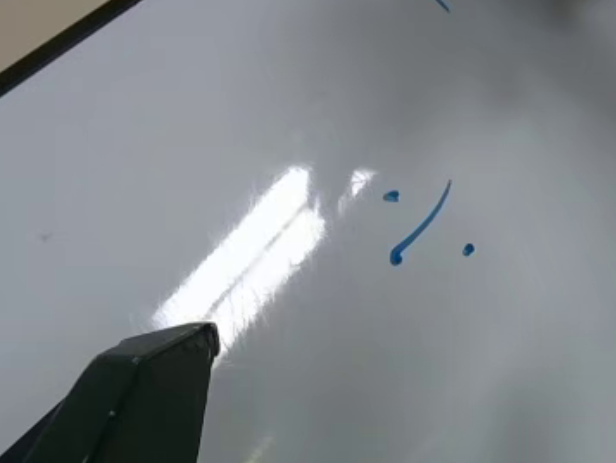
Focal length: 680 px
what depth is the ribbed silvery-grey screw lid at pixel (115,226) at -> not in frame
At which pixel can you see any drawings, and how far away, in inches? -> (418,230), 7.5 in
Depth estimate for the spot at pixel (21,101), please. -> ~6.9 in
